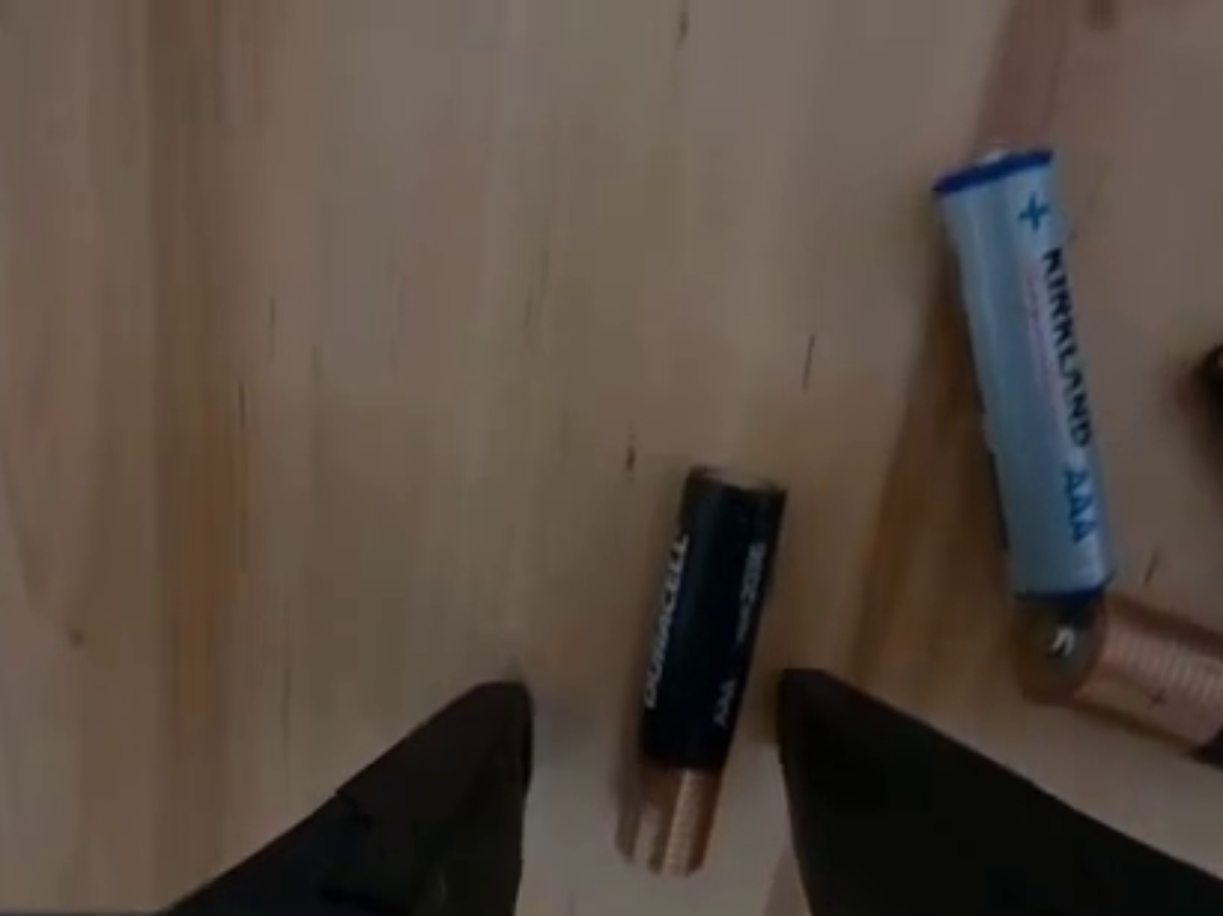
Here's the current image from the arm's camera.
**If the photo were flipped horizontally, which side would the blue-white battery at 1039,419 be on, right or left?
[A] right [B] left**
[B]

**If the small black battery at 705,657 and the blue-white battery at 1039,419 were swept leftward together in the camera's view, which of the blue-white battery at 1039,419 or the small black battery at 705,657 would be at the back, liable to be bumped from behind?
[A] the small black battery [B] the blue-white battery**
[B]

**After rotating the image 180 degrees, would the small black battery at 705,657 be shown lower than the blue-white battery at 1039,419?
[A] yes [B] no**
[B]

